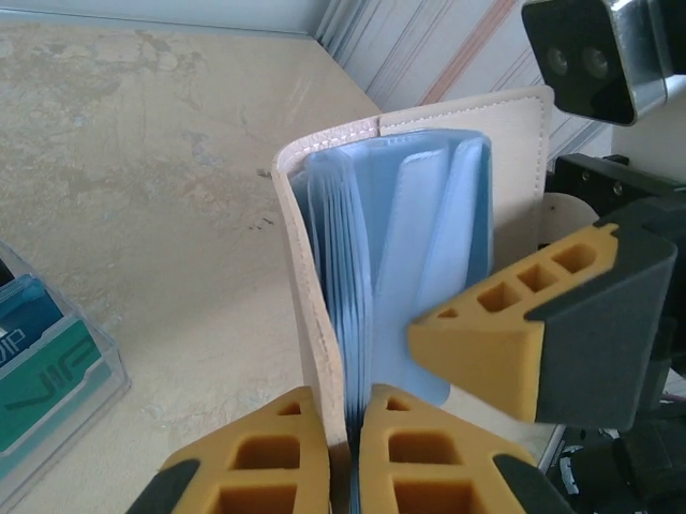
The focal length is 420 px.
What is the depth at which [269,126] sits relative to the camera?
0.55 metres

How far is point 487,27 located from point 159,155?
0.54 meters

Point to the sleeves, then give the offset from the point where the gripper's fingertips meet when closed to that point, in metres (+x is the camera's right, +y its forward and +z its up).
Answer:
(430,214), offset (0.022, 0.011, 0.044)

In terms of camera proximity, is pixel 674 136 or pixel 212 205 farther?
pixel 212 205

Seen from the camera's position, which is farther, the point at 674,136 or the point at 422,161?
the point at 674,136

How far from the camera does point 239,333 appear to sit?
360mm

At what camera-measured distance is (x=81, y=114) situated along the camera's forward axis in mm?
415

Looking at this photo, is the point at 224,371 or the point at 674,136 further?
the point at 224,371

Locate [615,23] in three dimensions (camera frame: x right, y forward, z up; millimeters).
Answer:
(72, 108, 61)

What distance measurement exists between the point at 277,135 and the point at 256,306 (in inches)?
10.36

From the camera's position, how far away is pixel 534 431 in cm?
46.5

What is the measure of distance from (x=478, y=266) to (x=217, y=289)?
29.2 centimetres

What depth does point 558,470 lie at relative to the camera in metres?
0.44

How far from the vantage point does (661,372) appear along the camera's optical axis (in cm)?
12.5

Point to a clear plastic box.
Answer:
[75, 375]

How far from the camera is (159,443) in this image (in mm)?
284

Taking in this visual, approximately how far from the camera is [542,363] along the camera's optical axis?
106 mm

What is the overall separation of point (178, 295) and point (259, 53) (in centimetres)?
46.2

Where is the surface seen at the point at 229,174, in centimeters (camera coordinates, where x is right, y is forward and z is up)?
(-12.2, 46.8, 9.0)
